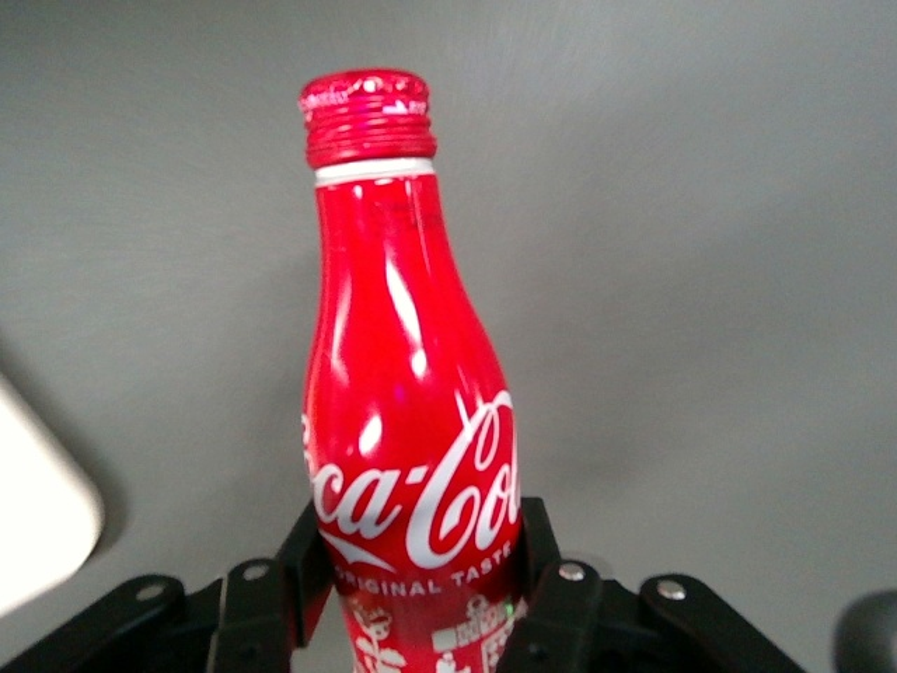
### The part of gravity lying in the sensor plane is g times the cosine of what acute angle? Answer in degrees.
76 degrees.

